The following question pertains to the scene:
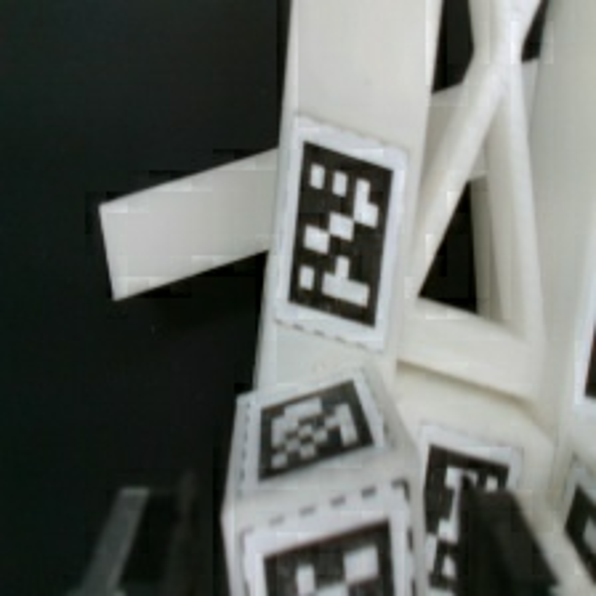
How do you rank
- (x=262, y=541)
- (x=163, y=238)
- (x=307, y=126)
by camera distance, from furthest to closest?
(x=163, y=238)
(x=307, y=126)
(x=262, y=541)

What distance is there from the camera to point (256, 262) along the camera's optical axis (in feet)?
0.617

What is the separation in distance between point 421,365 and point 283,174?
44 mm

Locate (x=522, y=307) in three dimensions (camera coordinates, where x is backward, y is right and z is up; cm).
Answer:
(-10.5, 5.5, -0.2)

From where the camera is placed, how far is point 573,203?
102 millimetres

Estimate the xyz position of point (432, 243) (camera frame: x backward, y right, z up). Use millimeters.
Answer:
(-99, 31, 7)

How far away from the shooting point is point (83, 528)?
0.196 m

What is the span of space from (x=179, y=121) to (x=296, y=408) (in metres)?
0.121

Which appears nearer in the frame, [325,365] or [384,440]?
[384,440]

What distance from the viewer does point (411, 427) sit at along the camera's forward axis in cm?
10.0

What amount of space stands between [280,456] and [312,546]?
0.038 ft

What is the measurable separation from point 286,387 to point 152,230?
0.082 m

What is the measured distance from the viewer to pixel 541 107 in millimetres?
108

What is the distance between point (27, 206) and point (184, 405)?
0.081 metres

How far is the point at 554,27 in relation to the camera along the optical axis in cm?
10.4

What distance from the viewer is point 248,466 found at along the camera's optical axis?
0.071 meters

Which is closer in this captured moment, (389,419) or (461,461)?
(389,419)

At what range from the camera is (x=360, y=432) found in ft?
0.232

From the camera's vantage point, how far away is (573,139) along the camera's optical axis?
3.99 inches

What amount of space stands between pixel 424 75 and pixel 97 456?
17.3 centimetres

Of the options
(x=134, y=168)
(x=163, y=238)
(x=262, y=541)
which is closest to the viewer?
(x=262, y=541)

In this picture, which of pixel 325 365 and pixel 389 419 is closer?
pixel 389 419

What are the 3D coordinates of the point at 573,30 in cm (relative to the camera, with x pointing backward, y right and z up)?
(-10.0, 6.5, 3.5)
